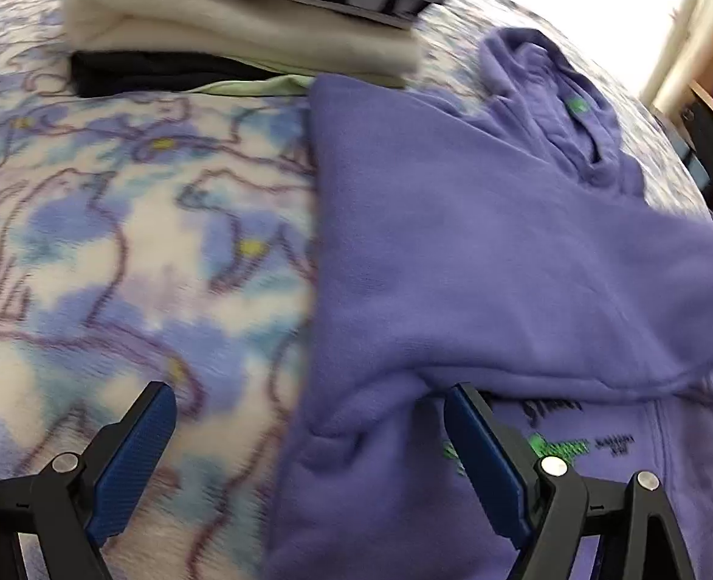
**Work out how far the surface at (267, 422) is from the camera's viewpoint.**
12.2 cm

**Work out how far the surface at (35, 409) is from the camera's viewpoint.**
8.9 cm

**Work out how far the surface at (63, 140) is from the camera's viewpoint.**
15.5 cm

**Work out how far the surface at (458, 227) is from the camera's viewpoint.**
17.7 cm

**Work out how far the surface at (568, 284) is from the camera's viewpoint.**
17.9 cm

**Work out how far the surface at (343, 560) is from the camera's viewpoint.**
9.3 cm

